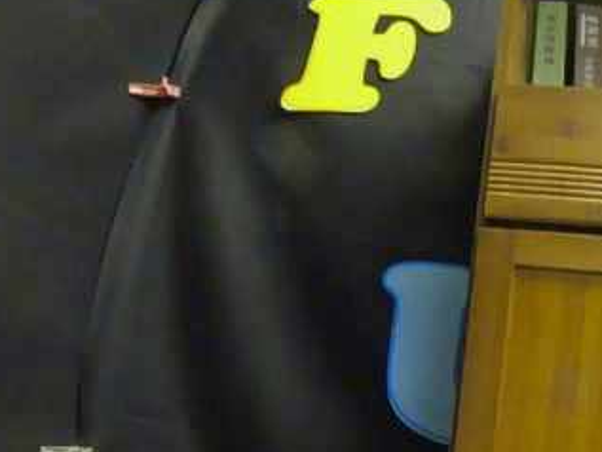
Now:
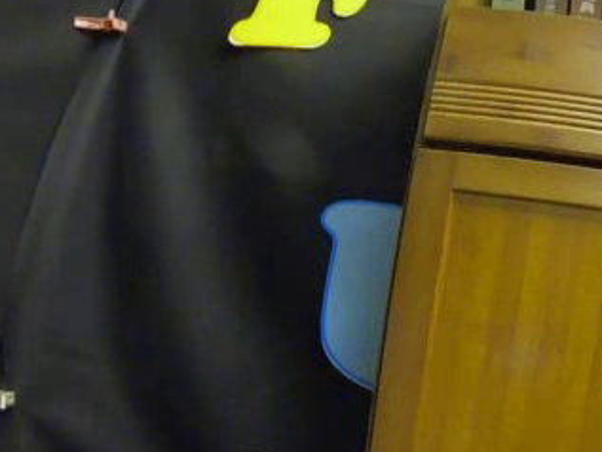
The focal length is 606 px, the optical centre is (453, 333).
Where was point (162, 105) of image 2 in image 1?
[220, 169]
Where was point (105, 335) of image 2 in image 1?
[179, 392]
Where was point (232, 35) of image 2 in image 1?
[284, 100]
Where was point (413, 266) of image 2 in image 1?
[480, 336]
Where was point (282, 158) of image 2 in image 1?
[340, 220]
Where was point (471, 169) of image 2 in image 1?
[530, 246]
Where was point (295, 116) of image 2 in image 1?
[350, 178]
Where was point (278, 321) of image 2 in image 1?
[346, 379]
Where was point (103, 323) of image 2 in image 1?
[177, 381]
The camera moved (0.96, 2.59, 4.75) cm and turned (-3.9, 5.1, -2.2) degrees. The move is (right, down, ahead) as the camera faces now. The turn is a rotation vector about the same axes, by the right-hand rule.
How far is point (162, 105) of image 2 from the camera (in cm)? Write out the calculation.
Same point in image 1: (220, 169)
Lens distortion: too large to triangulate
Depth by eye ≈ 84.9 cm
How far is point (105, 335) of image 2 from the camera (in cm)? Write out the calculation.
Same point in image 1: (179, 392)
Lens distortion: too large to triangulate
Depth by eye ≈ 84.1 cm
